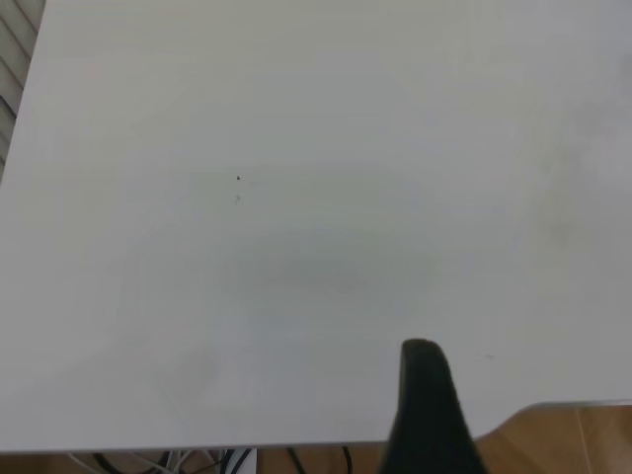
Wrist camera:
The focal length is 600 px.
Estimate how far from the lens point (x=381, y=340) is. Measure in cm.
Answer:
49.4
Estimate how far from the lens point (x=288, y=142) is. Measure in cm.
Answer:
58.3
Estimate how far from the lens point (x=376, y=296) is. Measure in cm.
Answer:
51.2
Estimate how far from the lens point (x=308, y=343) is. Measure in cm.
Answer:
49.7
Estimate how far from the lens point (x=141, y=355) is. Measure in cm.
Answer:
50.0
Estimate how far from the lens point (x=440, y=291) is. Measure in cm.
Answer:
51.1
